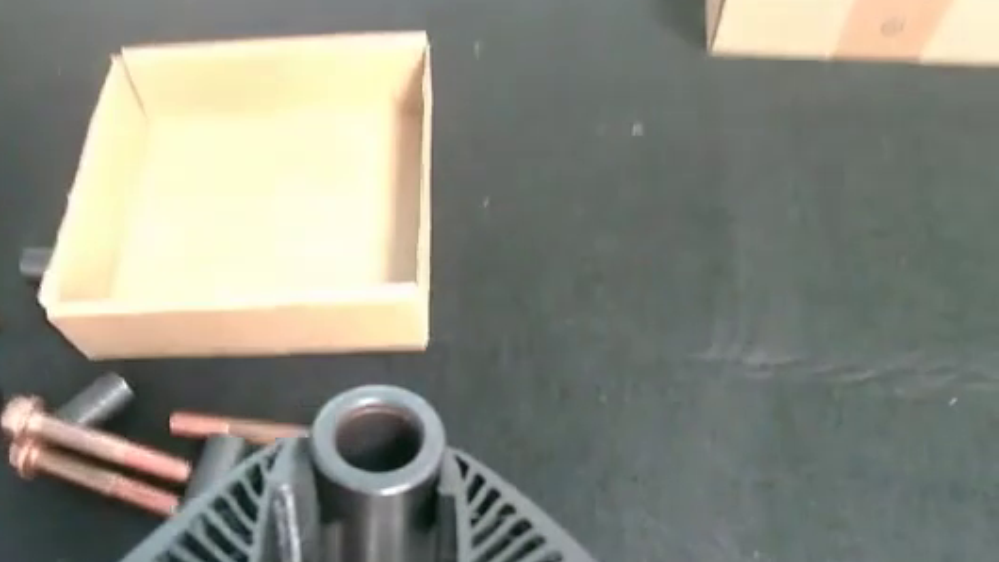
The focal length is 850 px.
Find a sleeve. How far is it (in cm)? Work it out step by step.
Location: (374, 519)
Endpoints: (321, 502), (434, 502)
Size in pixels = 434 - 321 = 113 px
Real size: about 1.7 cm
Distance from the camera = focal length * real size / size in pixels = 850 * 1.7 / 113 = 12.8 cm
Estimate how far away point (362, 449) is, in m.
0.136
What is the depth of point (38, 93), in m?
0.469
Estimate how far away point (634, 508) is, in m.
0.317
